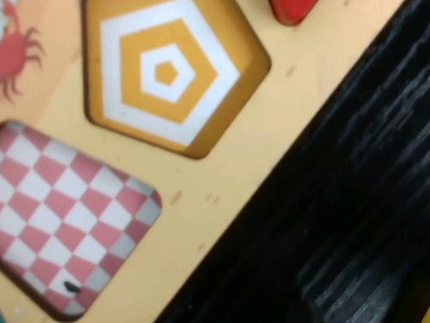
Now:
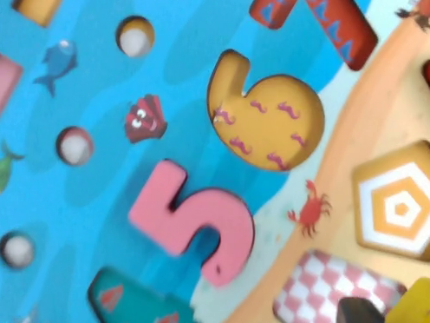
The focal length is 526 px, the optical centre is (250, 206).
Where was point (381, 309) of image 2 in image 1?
[124, 225]
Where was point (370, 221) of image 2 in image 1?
[116, 88]
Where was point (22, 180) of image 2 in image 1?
out of view
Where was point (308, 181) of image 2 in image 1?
[5, 3]
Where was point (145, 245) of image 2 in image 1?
out of view
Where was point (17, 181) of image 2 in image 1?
out of view
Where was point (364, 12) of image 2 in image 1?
out of view
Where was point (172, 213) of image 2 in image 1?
out of view
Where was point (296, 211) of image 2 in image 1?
out of view
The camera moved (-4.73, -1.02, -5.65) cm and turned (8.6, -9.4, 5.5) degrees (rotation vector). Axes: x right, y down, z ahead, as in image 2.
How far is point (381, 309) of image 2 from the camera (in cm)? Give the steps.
In image 1: (124, 225)
Lens distortion: small
Without the rotation = (124, 225) rotated by (-8.6, 9.4, -5.5) degrees = (217, 312)
Shift in x = 217 − 381 = -164 px
Pixels from centre = 217 − 250 = -33 px
Depth = (focal length × move right − pixels from centre × move ahead) / shift = (526 × (-4.73) − (-33) × (-5.65)) / (-164) = (-2487.98 − 186.45) / (-164) = -2674.43 / (-164) = 16.3 cm
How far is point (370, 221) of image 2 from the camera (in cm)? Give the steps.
In image 1: (116, 88)
Lens distortion: small
Without the rotation = (116, 88) rotated by (-8.6, 9.4, -5.5) degrees = (200, 180)
Shift in x = 200 − 370 = -170 px
Pixels from centre = 200 − 250 = -50 px
Depth = (focal length × move right − pixels from centre × move ahead) / shift = (526 × (-4.73) − (-50) × (-5.65)) / (-170) = (-2487.98 − 282.5) / (-170) = -2770.48 / (-170) = 16.3 cm
